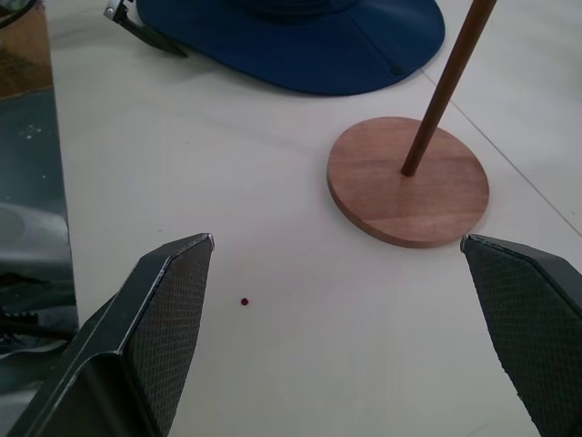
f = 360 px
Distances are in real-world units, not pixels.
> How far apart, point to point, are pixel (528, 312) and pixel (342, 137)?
27.3 cm
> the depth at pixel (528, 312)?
7.3 cm
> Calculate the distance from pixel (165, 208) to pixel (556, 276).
27.5 cm
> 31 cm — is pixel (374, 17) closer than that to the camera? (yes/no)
No
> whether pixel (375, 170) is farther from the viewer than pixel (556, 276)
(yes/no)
Yes
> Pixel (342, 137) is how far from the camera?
33.0 cm
